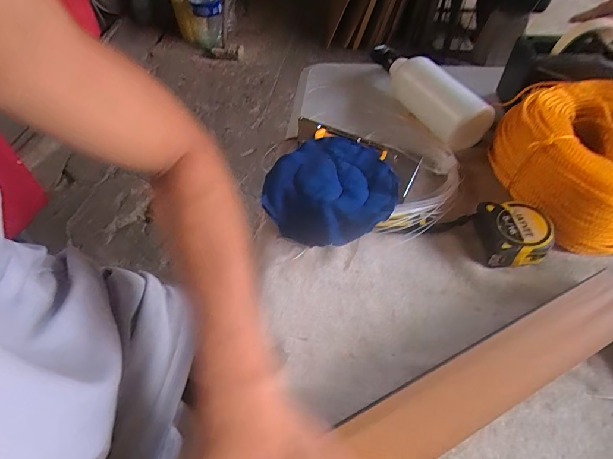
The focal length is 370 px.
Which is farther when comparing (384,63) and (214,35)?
(214,35)

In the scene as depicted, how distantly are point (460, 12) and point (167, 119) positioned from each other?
8.170ft

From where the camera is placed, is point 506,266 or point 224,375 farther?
point 506,266

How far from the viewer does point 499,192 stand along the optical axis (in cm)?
46.9

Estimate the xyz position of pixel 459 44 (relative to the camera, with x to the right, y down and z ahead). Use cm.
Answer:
(85.9, -104.2, 208.0)

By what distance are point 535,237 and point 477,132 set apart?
0.181 metres

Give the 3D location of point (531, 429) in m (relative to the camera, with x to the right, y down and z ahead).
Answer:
(0.179, 0.159, 0.294)

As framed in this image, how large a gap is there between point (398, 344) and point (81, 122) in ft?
0.986

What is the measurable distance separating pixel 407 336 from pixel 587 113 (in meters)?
0.349

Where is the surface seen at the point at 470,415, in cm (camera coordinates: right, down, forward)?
(12.1, 13.7, 27.2)

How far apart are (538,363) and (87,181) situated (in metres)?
1.766

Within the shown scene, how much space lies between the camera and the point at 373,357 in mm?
333

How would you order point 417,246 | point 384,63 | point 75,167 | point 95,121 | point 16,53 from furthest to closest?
point 75,167 → point 384,63 → point 417,246 → point 95,121 → point 16,53

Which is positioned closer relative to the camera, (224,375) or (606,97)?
(224,375)

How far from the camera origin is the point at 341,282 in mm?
381

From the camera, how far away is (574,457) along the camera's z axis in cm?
28.1

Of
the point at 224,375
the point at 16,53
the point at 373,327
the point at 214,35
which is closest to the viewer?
the point at 16,53

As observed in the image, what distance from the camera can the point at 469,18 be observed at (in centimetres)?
221.6

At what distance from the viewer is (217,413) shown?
0.782 feet

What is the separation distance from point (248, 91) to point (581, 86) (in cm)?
184.6

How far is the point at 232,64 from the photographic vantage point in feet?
7.362

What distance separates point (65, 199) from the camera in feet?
5.275

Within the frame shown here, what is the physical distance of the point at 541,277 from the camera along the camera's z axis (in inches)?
14.83
